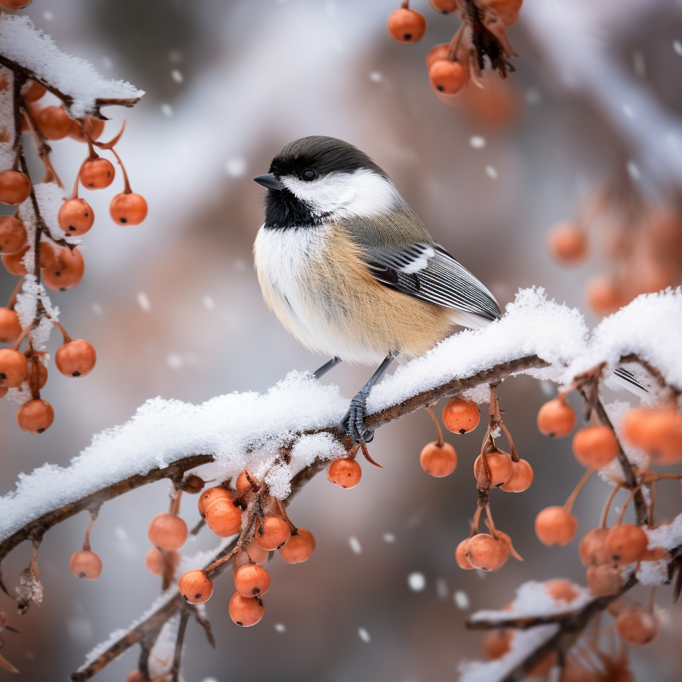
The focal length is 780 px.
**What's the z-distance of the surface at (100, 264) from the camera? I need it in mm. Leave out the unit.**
322

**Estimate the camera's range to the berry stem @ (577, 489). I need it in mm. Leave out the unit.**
159

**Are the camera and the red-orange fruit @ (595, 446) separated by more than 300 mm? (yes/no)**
no

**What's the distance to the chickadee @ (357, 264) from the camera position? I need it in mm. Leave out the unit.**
232

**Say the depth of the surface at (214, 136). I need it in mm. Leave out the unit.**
323

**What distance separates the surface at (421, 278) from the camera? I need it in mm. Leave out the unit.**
240

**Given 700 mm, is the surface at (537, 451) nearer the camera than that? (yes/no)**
yes

